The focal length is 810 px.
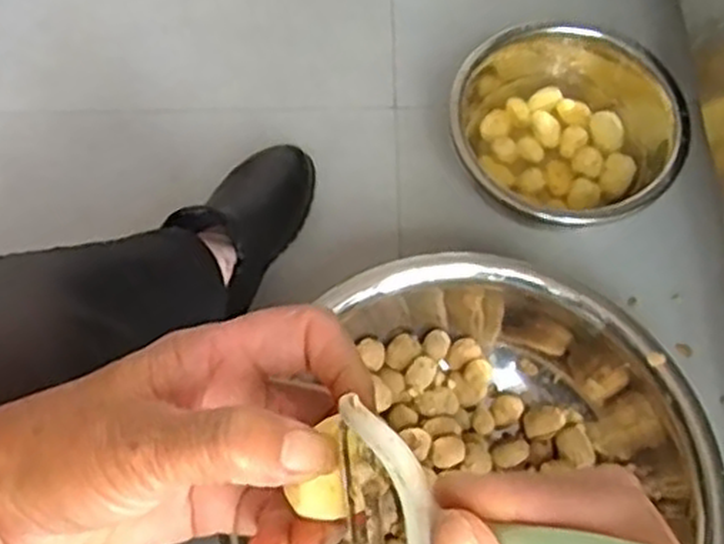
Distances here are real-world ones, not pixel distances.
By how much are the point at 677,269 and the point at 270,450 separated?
712mm

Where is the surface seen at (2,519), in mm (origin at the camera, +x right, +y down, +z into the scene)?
(-117, 80, 262)

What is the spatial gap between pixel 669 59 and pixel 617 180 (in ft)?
0.49

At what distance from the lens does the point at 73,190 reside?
2.913 feet

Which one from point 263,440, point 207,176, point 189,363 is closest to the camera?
point 263,440

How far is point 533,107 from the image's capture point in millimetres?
894

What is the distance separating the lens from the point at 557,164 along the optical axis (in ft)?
2.85

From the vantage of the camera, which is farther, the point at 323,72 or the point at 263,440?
the point at 323,72

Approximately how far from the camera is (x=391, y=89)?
942 mm

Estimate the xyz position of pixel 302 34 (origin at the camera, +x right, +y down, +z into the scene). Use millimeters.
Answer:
(-72, -282, 964)

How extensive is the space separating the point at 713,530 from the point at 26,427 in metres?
0.57

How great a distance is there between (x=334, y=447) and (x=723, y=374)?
659 millimetres

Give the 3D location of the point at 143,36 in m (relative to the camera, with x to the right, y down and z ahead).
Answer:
(-0.260, -0.281, 0.960)

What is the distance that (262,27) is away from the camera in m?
0.96

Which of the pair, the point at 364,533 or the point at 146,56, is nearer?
the point at 364,533

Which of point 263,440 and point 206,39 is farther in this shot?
point 206,39

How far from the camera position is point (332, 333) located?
0.29 meters

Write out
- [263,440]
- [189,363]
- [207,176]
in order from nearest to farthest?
[263,440]
[189,363]
[207,176]

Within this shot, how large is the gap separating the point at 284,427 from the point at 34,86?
82.8 cm

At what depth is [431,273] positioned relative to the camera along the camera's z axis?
71.5 cm

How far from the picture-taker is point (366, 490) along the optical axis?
0.845 feet

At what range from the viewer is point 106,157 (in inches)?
35.48

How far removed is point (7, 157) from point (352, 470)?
78.1 cm
